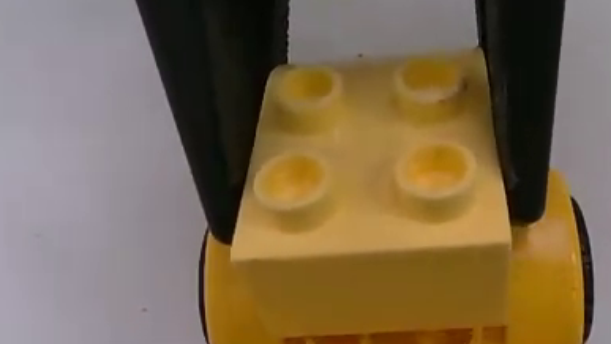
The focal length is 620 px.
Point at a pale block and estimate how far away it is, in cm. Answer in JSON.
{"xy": [373, 280], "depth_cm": 7.7}
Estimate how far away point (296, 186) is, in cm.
8.0
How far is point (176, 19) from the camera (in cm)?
7.3
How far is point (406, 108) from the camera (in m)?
0.085
